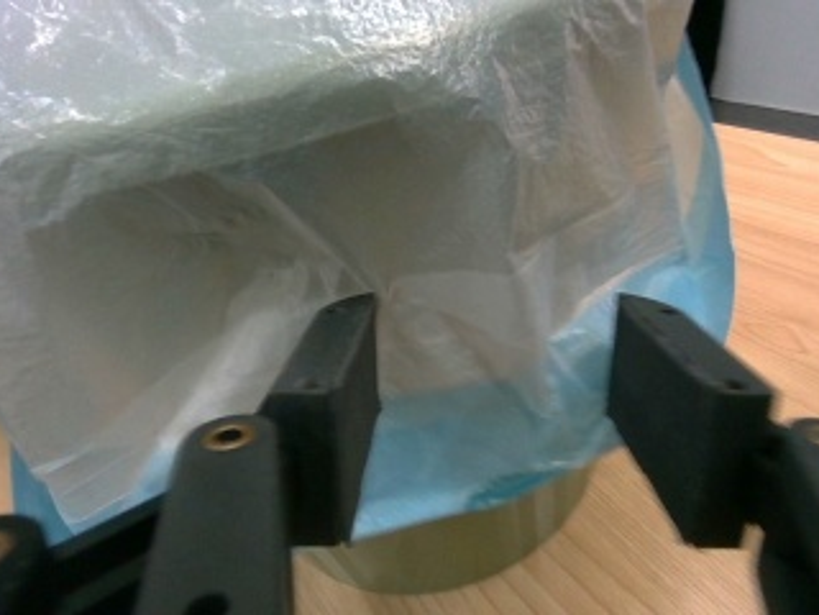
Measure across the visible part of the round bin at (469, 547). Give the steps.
Actual size ≈ 9.6 cm
Edge pixels: (343, 582), (575, 509)
Apparent size = √((575 − 343)² + (582 − 509)²) = 243 px
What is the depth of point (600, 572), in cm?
20.6
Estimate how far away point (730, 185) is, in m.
0.395
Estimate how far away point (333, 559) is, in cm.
21.3
